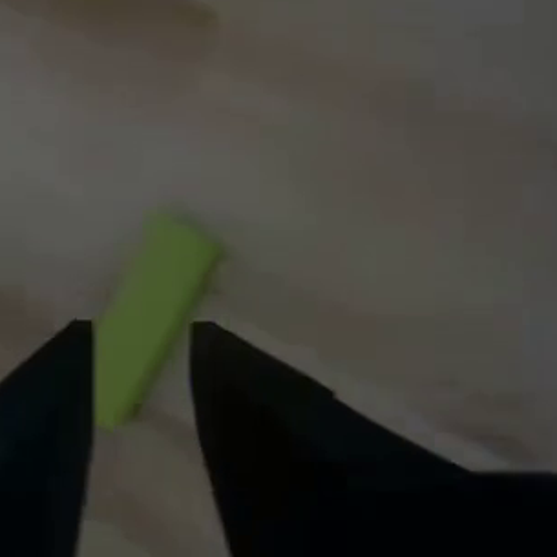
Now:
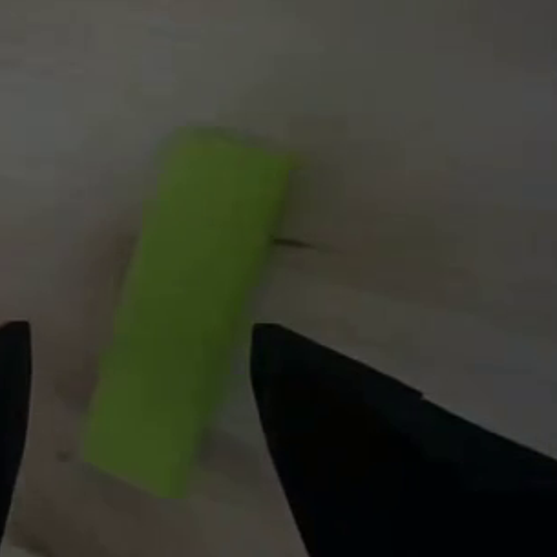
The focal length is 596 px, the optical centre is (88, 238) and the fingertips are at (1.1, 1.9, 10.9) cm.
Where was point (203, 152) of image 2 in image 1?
[171, 231]
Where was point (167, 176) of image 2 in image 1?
[147, 239]
